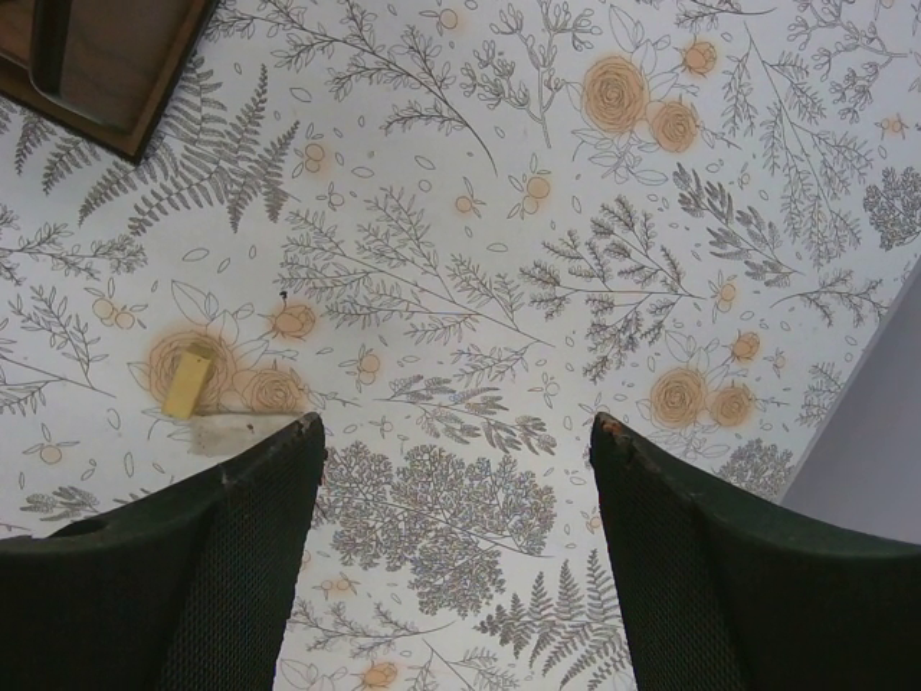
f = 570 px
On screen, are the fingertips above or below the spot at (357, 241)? Below.
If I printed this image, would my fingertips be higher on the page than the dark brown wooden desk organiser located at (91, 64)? No.
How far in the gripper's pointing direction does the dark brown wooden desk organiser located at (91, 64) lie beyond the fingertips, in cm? 11 centimetres.
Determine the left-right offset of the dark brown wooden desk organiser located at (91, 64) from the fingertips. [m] Left: 0.12 metres.
